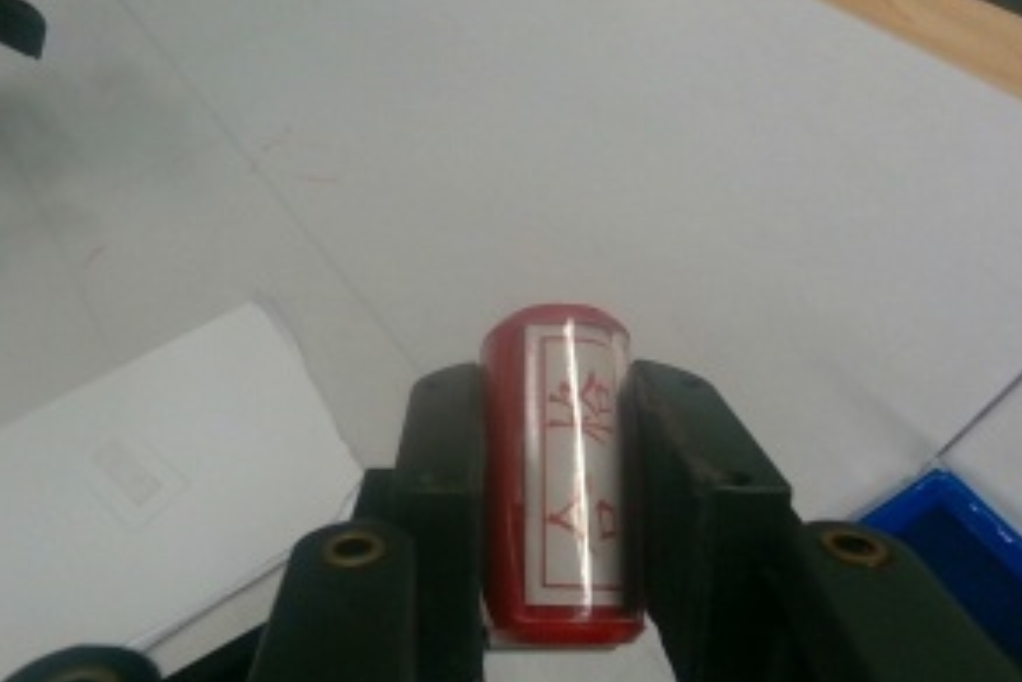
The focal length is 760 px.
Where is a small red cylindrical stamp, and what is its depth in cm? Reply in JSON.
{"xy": [554, 354], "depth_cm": 9.9}
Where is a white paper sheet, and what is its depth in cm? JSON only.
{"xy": [78, 529], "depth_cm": 24.6}
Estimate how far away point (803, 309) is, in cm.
27.8
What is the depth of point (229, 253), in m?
0.32
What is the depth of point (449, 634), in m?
0.08
